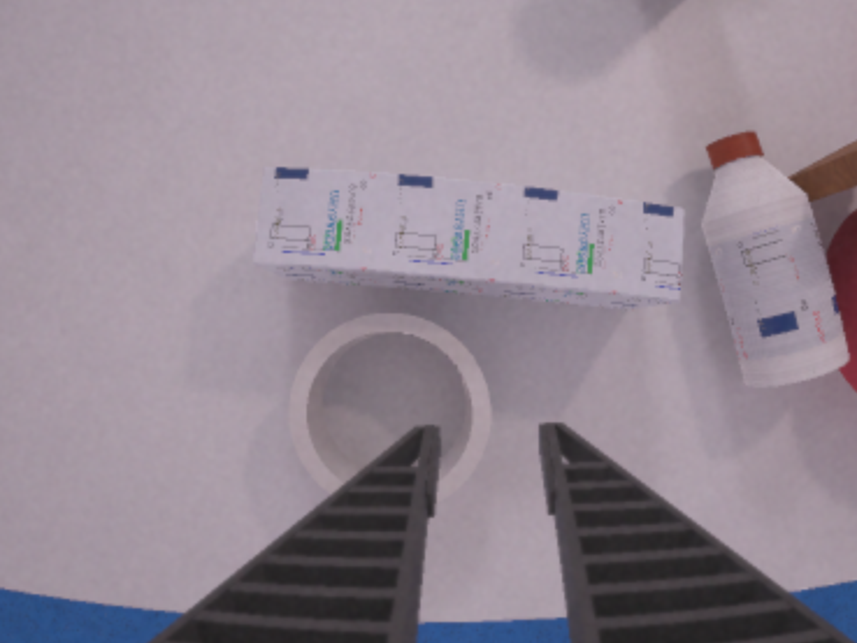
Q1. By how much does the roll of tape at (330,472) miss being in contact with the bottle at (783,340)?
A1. about 136 millimeters

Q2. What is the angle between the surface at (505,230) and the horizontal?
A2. about 0°

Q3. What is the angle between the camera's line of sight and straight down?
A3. about 2°

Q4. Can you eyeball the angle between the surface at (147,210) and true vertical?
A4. about 90°

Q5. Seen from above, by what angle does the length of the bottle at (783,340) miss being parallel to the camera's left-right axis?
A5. about 73°

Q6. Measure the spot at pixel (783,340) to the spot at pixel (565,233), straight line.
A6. about 127 millimeters

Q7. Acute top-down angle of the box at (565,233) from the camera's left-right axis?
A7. about 5°

